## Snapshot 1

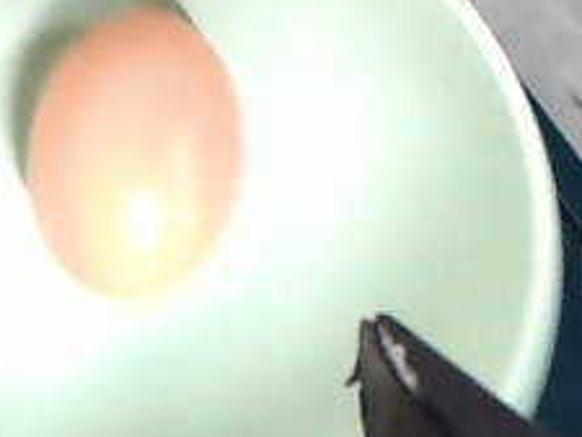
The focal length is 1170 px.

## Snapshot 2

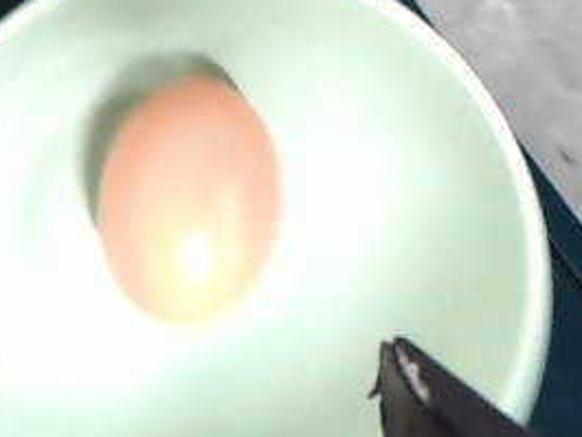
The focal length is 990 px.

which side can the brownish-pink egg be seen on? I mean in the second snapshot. left
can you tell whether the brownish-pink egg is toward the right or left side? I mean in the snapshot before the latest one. left
